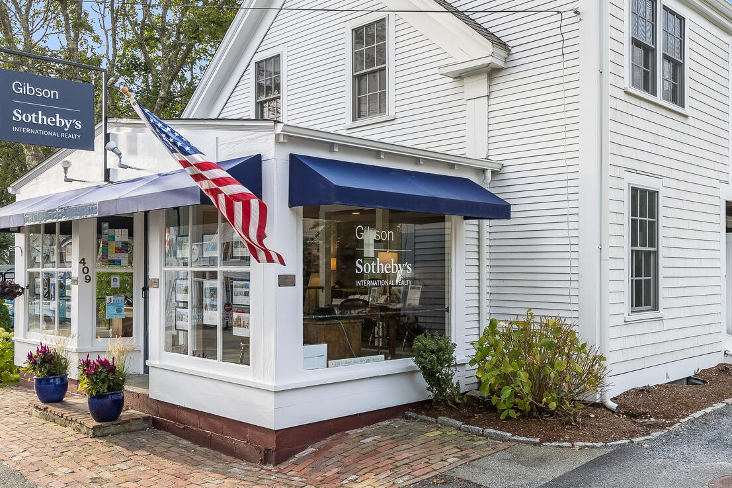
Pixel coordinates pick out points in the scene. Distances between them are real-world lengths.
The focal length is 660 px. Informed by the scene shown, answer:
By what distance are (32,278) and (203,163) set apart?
6.73m

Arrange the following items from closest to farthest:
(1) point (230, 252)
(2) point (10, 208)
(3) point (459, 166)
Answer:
(1) point (230, 252) → (3) point (459, 166) → (2) point (10, 208)

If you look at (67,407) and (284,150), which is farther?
(67,407)

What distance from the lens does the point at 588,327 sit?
8.36m

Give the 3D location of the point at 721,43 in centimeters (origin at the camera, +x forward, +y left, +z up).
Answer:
(1152, -633, 358)

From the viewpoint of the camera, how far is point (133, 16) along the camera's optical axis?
20.5 meters

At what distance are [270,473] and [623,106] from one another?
651 centimetres

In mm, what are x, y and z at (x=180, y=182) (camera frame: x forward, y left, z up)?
(7112, 1990, 670)

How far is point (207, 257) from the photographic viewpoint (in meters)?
7.63

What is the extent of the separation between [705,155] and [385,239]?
6.46 metres

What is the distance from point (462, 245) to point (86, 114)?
5.52 meters

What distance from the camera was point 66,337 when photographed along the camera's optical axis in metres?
10.4

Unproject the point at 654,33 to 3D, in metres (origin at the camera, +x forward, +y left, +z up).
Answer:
(9.65, -4.30, 3.14)

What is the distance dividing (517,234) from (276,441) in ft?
14.5

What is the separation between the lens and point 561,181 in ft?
28.5

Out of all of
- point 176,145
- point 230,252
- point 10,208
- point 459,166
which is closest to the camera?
point 176,145

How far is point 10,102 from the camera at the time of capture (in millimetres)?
8801

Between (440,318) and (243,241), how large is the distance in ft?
9.87

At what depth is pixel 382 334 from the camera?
792cm

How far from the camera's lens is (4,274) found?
36.7ft

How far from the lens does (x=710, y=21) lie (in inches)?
438

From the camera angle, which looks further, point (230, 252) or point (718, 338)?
point (718, 338)

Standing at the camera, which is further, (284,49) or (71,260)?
(284,49)
